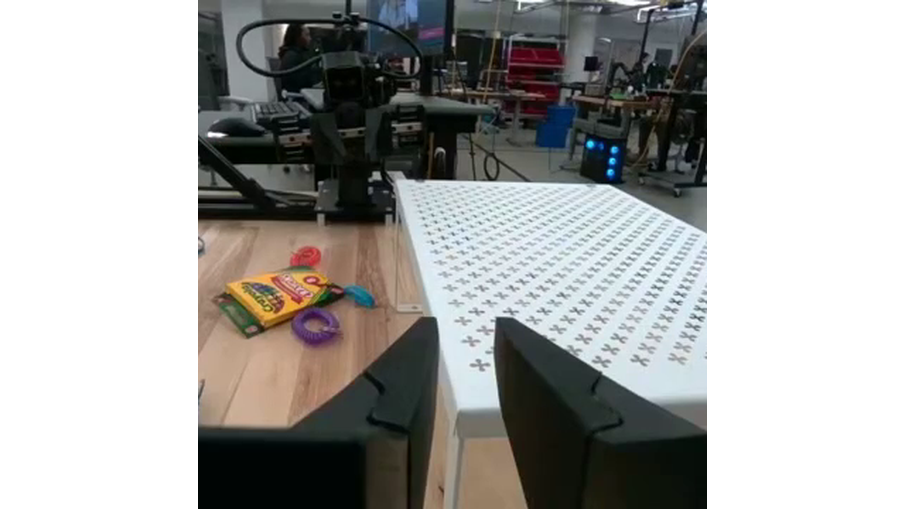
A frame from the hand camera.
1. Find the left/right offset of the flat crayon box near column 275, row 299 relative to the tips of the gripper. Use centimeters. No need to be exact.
16 left
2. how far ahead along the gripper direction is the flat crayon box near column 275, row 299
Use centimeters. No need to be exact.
32
